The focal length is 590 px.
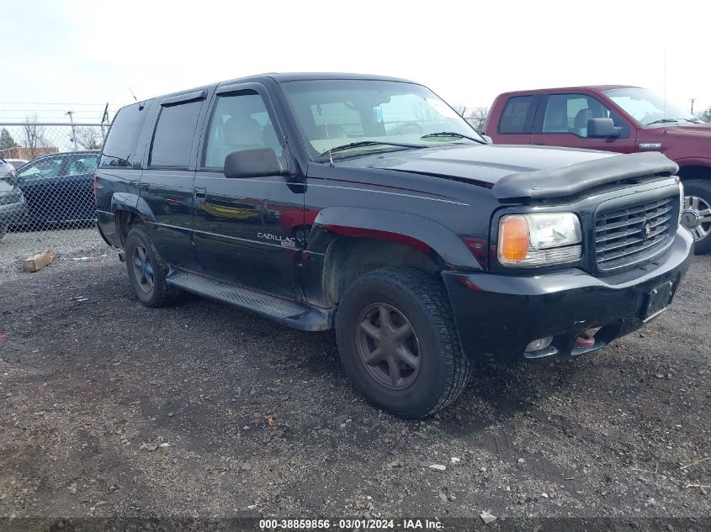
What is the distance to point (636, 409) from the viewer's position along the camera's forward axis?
3.13 m

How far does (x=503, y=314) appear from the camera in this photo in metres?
2.58

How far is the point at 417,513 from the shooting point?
2.41 m

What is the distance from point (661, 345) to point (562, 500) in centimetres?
203

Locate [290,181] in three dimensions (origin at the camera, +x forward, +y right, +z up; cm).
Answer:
(349, -39, 51)

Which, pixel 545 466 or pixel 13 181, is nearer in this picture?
pixel 545 466

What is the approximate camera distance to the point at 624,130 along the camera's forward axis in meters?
6.85

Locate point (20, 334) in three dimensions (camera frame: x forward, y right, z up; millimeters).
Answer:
(4965, -2839, -578)

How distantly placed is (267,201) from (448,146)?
1222mm

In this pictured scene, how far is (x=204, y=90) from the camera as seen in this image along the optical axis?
443 cm

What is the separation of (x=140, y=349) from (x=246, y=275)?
1.15 m

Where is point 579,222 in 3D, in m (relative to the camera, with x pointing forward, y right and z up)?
(2.69, 1.03, 0.20)

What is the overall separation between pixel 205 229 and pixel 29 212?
8.08 metres

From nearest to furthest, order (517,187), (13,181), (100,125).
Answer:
(517,187), (13,181), (100,125)

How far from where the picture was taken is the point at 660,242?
3.24 metres

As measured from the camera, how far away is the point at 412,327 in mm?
2947

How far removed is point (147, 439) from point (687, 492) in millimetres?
2559

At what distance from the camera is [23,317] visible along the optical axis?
545 cm

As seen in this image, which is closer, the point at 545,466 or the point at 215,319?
the point at 545,466

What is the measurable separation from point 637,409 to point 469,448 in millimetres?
997

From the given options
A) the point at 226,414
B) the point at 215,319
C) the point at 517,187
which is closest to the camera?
the point at 517,187

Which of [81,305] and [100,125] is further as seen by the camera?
[100,125]

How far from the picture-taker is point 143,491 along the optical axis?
263 centimetres
